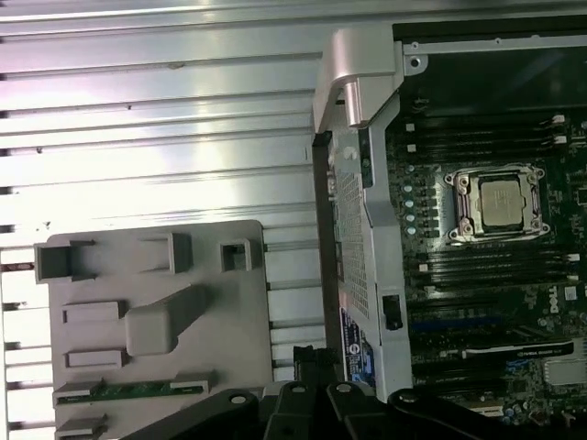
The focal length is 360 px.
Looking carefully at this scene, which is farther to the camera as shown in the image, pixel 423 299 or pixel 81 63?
pixel 81 63

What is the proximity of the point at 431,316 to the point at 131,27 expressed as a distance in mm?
428

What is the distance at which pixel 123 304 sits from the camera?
1.178 feet

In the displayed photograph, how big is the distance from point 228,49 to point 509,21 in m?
0.266

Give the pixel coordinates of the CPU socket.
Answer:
(501, 204)

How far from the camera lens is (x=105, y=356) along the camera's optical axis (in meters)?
0.349

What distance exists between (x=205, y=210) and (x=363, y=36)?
230 mm

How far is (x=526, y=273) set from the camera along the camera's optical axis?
357mm

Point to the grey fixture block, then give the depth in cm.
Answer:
[156, 313], 22.6 cm

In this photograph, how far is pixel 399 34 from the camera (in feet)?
0.689

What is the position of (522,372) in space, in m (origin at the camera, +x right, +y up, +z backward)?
(0.227, -0.147, -0.355)

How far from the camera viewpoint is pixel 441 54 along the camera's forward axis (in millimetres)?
215

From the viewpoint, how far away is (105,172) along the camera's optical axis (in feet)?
1.224

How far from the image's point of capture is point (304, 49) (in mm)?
381

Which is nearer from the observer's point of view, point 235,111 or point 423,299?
point 423,299

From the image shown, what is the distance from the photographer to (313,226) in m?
0.375

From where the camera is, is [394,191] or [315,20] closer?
[394,191]

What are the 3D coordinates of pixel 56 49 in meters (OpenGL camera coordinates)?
(-0.249, 0.183, -0.376)

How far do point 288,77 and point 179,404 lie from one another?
1.151ft
